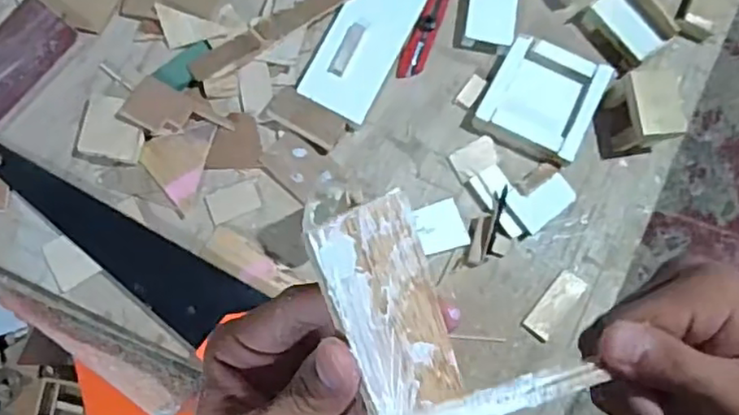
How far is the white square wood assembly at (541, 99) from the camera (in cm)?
83.5
